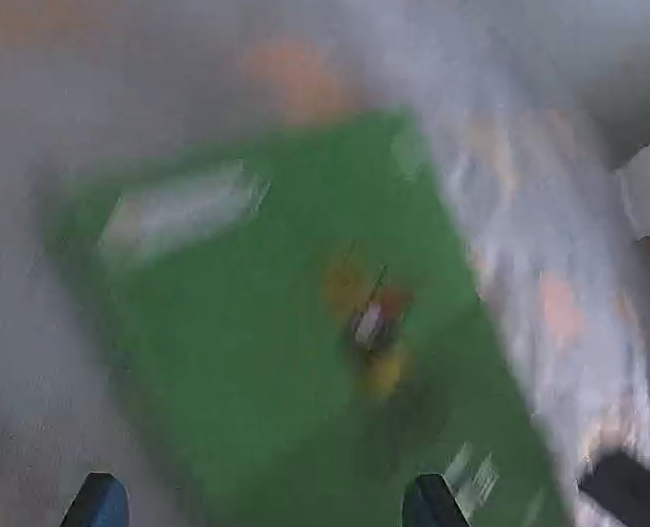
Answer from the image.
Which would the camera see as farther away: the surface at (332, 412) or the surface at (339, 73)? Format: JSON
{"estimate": "surface at (339, 73)"}
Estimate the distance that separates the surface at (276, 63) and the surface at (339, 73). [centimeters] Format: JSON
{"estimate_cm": 3.7}
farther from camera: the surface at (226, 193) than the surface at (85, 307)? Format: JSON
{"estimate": true}
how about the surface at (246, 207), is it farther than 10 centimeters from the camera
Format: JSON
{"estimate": true}
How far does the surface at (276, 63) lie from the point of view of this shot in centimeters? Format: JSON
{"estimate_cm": 21.3}
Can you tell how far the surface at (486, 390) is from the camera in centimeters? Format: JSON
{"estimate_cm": 24.4}
